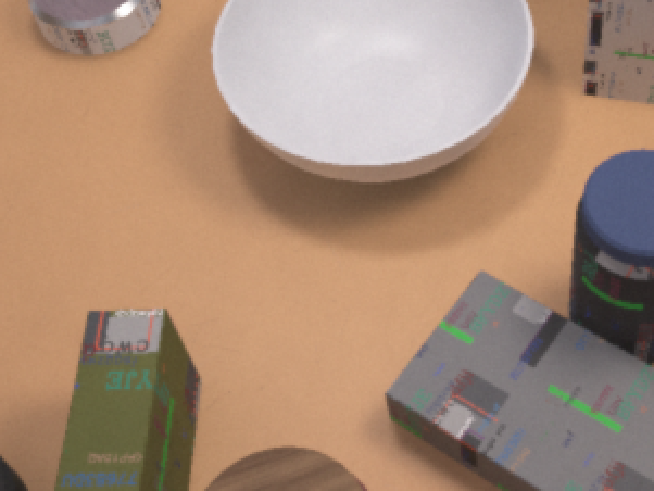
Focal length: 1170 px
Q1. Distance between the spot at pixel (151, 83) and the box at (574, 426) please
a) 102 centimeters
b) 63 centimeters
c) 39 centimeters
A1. c

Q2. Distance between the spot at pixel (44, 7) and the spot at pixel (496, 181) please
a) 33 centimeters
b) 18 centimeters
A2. a

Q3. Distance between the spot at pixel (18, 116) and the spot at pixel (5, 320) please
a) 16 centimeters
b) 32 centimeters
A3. a

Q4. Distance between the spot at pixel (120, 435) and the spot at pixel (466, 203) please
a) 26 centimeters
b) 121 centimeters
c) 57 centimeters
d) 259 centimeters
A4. a

